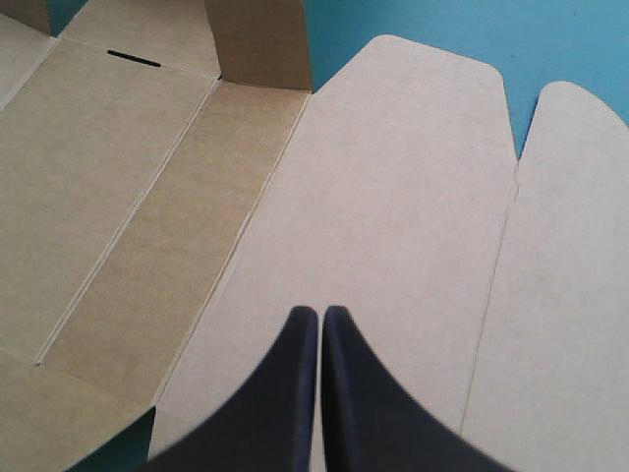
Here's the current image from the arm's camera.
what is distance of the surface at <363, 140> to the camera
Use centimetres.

Looks like 41.8 centimetres.

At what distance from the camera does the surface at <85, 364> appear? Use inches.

The surface at <85, 364> sits about 13.1 inches away.

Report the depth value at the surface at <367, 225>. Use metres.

0.378 metres or so.

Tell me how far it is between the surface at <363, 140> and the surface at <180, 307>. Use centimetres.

roughly 20.2 centimetres

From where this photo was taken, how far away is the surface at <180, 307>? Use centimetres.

That's 35.0 centimetres.

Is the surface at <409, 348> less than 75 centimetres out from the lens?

yes

